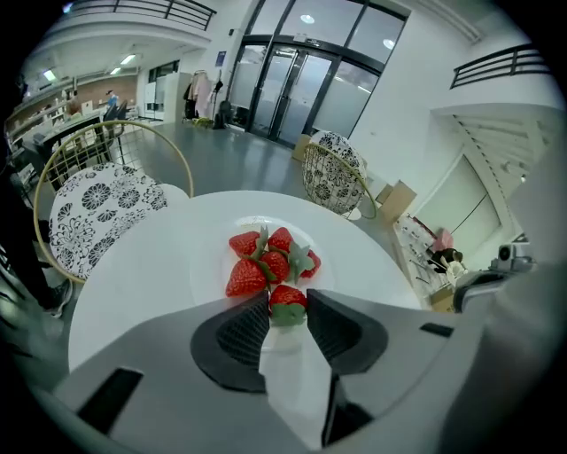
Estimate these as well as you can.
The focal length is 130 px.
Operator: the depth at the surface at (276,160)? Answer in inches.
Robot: Maybe 98.5 inches.
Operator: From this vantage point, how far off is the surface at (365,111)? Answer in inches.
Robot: 76.2 inches, roughly.
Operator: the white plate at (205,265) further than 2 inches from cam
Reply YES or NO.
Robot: YES
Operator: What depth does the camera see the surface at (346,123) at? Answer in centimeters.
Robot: 241.2 centimeters or so.
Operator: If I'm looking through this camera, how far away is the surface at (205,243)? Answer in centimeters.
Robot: About 13.4 centimeters from the camera.
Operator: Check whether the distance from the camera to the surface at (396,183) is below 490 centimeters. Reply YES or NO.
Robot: YES
